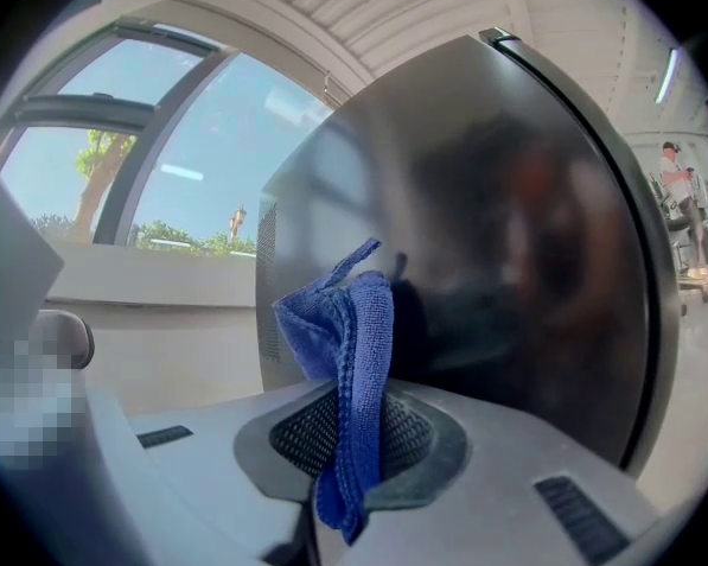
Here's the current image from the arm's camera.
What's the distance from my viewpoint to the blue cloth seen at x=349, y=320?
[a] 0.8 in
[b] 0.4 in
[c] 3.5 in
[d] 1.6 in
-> c
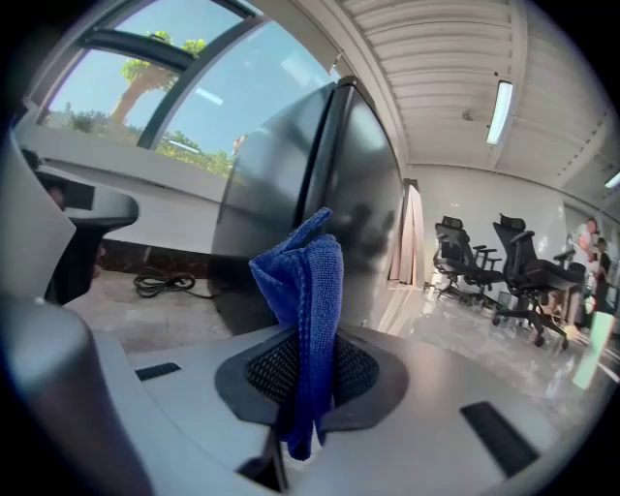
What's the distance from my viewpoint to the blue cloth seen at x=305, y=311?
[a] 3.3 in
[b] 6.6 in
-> a
